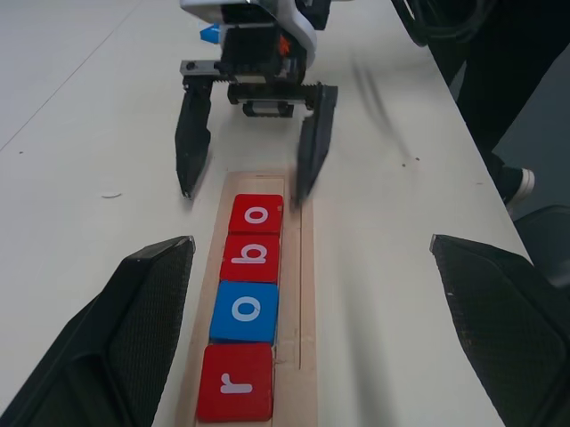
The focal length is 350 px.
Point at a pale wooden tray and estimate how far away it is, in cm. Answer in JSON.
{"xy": [296, 346], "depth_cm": 16.5}
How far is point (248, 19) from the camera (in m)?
0.188
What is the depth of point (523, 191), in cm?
92.6
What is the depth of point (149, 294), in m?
0.072
